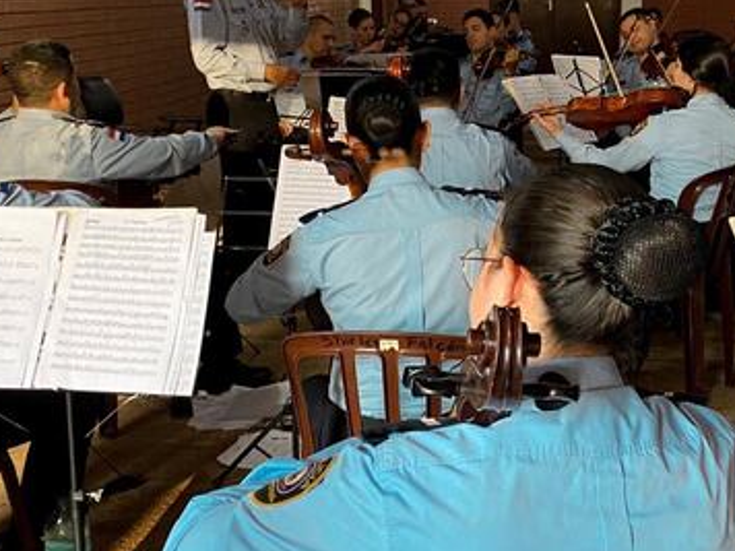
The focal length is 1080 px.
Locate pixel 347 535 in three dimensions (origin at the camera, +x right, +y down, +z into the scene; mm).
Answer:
(-17, 247, 1029)

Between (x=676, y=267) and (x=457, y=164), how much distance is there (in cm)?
271

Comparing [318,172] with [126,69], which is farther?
[126,69]

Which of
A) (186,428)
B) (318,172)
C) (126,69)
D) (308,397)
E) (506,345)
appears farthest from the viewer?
(126,69)

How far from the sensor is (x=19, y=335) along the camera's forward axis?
169 centimetres

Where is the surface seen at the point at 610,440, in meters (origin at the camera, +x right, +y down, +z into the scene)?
(0.23, 0.16, 1.02)

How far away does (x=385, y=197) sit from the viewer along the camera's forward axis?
2.31m

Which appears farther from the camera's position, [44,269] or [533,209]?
[44,269]

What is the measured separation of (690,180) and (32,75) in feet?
7.35

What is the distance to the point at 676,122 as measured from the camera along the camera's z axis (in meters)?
3.88

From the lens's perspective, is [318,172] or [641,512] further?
[318,172]

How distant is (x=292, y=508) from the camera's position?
1.05 metres

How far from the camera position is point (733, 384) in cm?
391

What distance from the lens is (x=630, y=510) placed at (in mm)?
999

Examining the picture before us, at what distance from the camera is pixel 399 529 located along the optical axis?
3.32 feet

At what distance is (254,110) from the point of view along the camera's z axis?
4.56 metres

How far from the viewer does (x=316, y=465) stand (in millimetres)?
1091

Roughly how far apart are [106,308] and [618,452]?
0.93m

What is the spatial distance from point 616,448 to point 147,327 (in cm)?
86

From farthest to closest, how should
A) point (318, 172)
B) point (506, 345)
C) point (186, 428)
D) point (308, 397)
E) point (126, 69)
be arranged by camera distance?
1. point (126, 69)
2. point (186, 428)
3. point (318, 172)
4. point (308, 397)
5. point (506, 345)

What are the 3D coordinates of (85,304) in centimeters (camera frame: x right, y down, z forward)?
(-42, 4, 169)

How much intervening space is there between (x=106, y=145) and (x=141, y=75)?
3.70 m

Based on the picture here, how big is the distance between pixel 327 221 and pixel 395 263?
0.57 feet
